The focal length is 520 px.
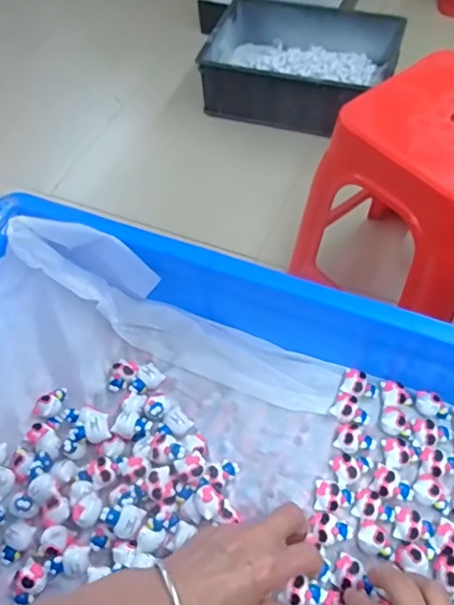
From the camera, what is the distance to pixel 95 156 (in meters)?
1.632

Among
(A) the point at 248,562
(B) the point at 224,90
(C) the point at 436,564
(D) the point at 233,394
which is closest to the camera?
(A) the point at 248,562

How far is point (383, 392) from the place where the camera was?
48.3 cm

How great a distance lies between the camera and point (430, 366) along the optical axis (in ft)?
1.594

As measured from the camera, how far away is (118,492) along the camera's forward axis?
0.446 m

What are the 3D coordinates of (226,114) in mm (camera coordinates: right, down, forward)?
(-1, -546, 1523)

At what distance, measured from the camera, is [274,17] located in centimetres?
158.0

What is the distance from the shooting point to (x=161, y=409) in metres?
0.480

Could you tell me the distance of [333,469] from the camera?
1.505 feet

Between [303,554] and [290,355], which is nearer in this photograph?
[303,554]

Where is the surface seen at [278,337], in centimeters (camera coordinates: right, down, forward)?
(5.2, 3.5, 52.2)

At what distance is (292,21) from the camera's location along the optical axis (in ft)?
5.178

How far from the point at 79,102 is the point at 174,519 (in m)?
1.580

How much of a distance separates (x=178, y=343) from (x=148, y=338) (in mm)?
31

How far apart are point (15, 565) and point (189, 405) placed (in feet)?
0.651

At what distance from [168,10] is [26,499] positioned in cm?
208.3

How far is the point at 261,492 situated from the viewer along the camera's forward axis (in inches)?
17.95

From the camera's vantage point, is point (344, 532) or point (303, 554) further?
point (344, 532)

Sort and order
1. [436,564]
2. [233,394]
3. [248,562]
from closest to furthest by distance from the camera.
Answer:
1. [248,562]
2. [436,564]
3. [233,394]

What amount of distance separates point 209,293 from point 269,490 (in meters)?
0.194

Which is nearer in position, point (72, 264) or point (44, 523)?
point (44, 523)

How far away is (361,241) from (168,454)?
0.888 meters

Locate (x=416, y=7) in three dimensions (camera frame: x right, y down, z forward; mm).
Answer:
(656, -1022, 1810)
